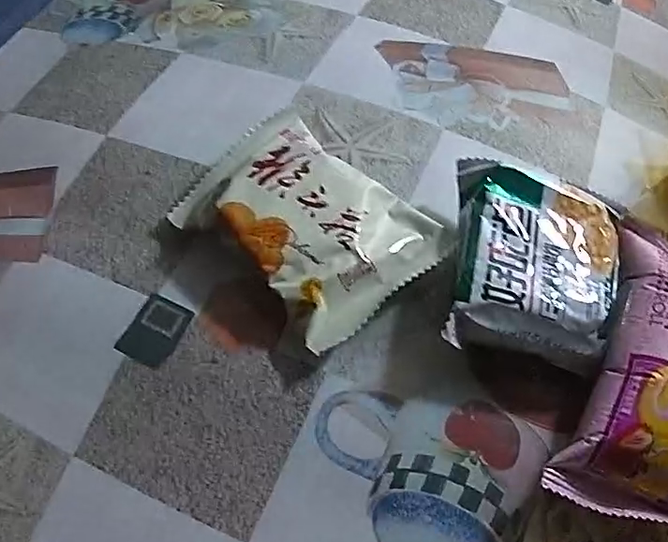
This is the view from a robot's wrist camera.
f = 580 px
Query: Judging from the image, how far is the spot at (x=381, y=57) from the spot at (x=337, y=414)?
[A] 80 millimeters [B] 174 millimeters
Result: [B] 174 millimeters
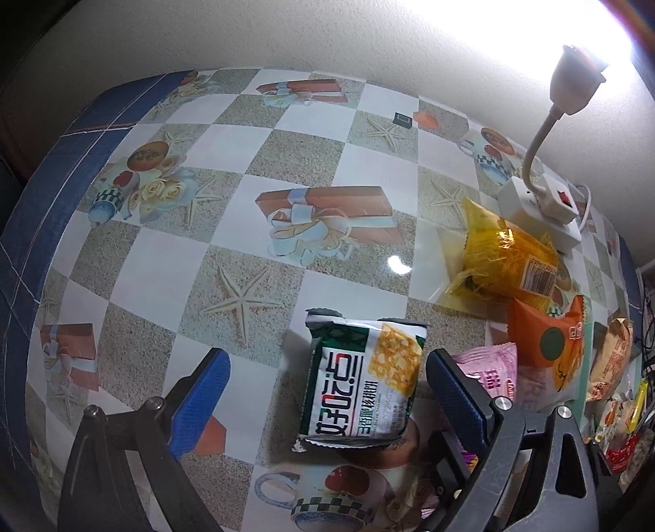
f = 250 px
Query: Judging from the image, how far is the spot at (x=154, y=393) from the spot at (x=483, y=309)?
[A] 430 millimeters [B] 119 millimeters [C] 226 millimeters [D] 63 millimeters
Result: [C] 226 millimeters
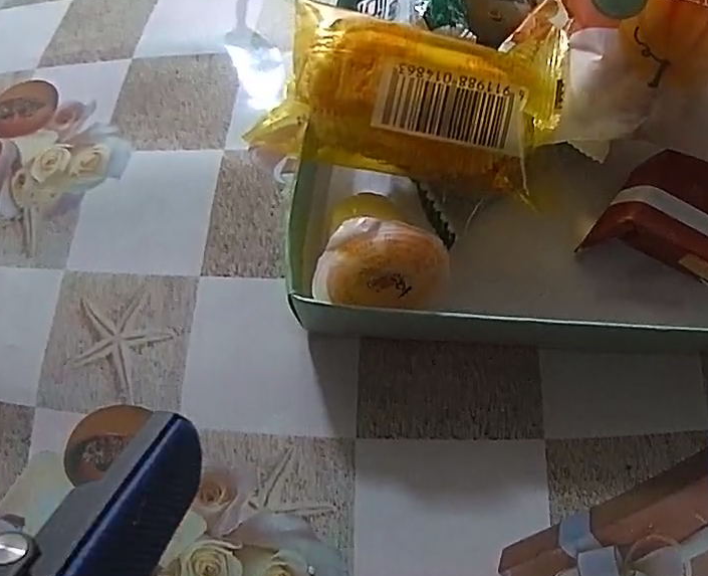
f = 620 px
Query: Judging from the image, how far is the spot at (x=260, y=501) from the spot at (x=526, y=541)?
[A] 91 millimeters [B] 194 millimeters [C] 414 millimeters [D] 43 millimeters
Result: [A] 91 millimeters
